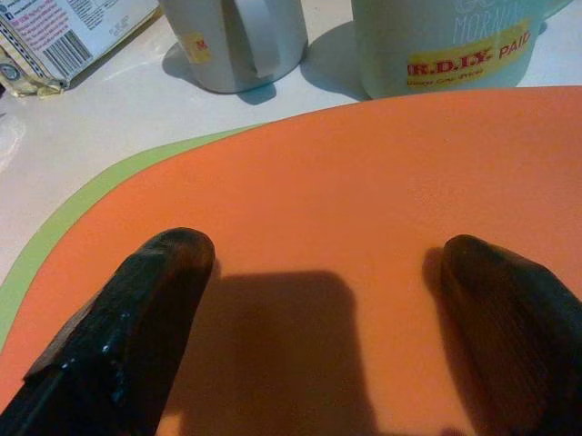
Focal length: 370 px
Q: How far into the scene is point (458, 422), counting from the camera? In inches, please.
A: About 3.1 inches.
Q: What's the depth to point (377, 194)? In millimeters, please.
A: It's 121 millimeters away.
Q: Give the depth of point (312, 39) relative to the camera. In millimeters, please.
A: Its depth is about 233 millimeters.
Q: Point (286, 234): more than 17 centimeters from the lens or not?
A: nope
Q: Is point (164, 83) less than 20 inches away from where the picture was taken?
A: yep
